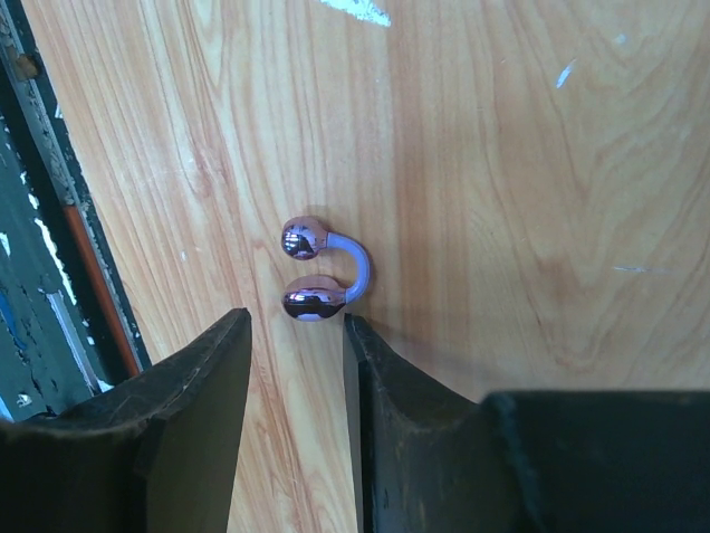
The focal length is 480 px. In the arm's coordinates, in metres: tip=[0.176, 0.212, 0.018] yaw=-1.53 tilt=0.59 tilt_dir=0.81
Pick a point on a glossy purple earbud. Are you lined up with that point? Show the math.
Glossy purple earbud: pixel (317, 296)
Where the gripper would land: (295, 323)
Gap right in the image: about 0.008 m
Gap up in the image: about 0.012 m
Image right, in the arm's axes = (cos(yaw), sin(yaw)) = (cos(-1.53), sin(-1.53)) = (0.041, -0.999)
Image up, in the arm's axes = (-sin(yaw), cos(yaw)) = (0.999, 0.041)
Move = gap right * image right + gap up * image up = 0.008 * (0.041, -0.999) + 0.012 * (0.999, 0.041) = (0.012, -0.008) m
Target = tip + move = (0.176, 0.212) + (0.012, -0.008) = (0.188, 0.204) m
Length of the move = sqrt(0.012^2 + (-0.008)^2) = 0.014 m
Lined up (within 0.02 m)? 0.014 < 0.02, so yes
